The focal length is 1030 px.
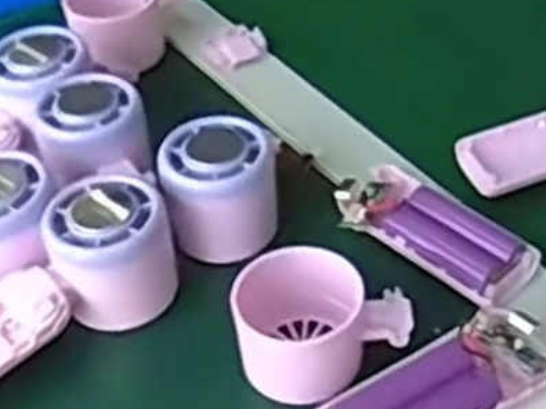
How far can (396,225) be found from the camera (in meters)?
0.514

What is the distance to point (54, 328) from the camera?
47.8 centimetres

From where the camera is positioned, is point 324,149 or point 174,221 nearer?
point 174,221

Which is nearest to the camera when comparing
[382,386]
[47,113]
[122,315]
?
[382,386]

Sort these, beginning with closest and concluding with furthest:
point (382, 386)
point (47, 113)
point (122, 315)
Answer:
point (382, 386) < point (122, 315) < point (47, 113)

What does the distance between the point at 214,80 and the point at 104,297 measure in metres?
0.202

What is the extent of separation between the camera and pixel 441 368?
1.394 feet

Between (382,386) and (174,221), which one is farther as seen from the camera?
(174,221)

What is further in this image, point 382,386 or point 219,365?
point 219,365

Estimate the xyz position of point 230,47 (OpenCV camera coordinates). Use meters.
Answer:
(-0.027, -0.099, 0.653)

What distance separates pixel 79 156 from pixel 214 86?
0.131m

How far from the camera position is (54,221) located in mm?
485

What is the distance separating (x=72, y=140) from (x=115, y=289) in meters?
0.096

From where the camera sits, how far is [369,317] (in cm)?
46.6

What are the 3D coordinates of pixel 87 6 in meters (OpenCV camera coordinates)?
(-0.113, -0.122, 0.647)

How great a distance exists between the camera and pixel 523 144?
548mm

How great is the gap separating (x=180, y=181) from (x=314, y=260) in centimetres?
8.6

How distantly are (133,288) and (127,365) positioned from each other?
2.00 inches

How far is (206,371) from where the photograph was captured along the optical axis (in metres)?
0.517

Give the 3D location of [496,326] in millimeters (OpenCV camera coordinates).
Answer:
(97, 53, 440)

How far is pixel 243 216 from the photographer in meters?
0.516

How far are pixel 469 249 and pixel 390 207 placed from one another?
0.047 metres

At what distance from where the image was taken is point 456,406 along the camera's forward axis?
0.417m
